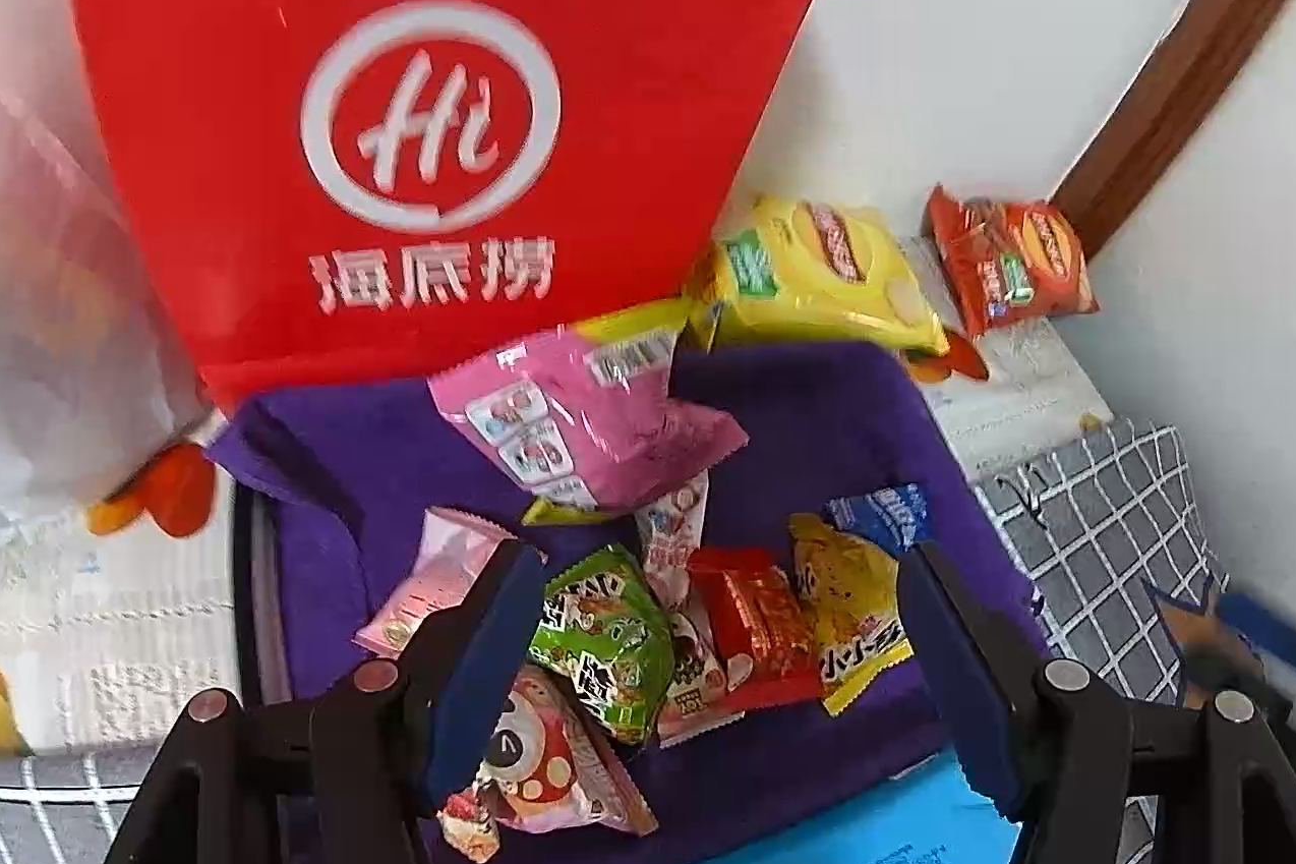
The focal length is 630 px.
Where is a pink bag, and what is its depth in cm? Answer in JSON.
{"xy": [580, 425], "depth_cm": 22.4}
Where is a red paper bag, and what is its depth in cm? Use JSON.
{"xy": [448, 88], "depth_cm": 15.8}
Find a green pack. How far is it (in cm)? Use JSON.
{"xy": [600, 639], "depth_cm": 19.0}
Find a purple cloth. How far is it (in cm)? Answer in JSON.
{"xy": [814, 413], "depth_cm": 33.5}
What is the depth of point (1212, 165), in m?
0.42
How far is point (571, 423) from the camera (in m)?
0.22
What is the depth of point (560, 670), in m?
0.20
